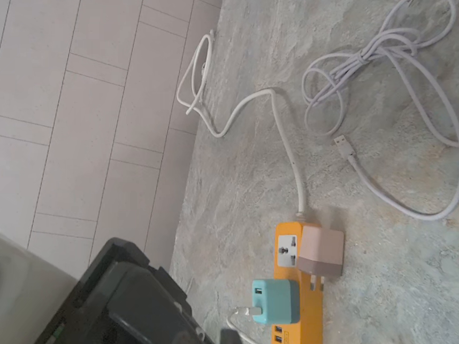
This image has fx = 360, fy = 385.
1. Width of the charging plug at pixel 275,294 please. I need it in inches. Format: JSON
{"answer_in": 2.0}
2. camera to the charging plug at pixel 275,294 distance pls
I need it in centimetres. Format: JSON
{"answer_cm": 37.7}
